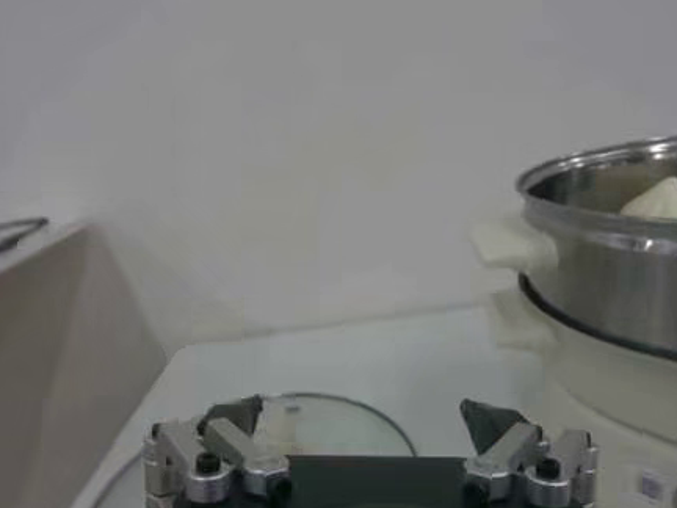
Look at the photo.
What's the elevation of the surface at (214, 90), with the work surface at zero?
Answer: It's 32.5 cm up.
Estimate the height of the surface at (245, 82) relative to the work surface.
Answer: It's 32.7 cm up.
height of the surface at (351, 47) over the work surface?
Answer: It's 34.4 cm up.
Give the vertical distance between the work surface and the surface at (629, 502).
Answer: Its height is 3.6 cm.
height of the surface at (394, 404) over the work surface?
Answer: It's 0.0 cm up.
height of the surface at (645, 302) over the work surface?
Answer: It's 17.8 cm up.
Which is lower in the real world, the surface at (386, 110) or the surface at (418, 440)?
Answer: The surface at (418, 440) is lower.
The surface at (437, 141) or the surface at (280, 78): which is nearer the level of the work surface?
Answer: It's the surface at (437, 141).
